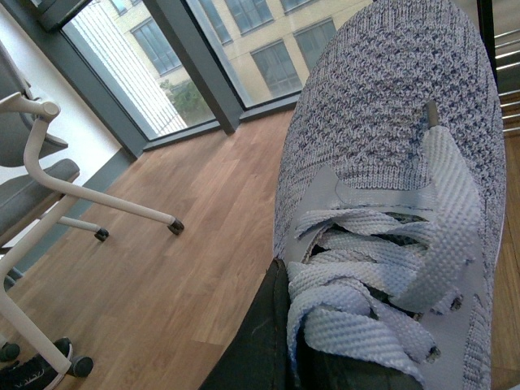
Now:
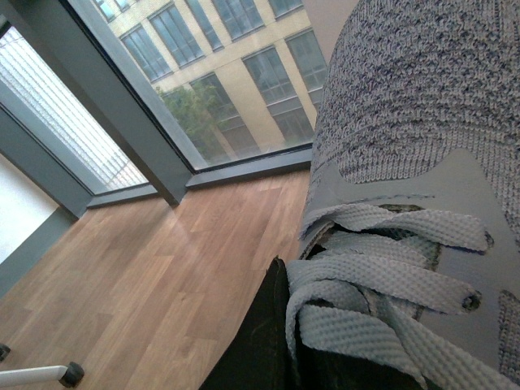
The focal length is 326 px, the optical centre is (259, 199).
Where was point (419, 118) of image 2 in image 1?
moved
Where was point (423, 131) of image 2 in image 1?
moved
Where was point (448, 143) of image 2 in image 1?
moved
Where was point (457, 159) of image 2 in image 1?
moved
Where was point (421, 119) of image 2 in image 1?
moved
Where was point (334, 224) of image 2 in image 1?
on the gripper
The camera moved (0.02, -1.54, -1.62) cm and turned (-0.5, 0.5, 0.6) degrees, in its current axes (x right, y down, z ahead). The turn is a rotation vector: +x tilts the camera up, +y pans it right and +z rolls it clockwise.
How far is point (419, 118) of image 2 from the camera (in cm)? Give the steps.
In image 1: it moved, so can't triangulate
Depth by eye ≈ 9.3 cm
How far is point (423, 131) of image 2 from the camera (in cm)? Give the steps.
In image 1: it moved, so can't triangulate
Depth by eye ≈ 9.1 cm
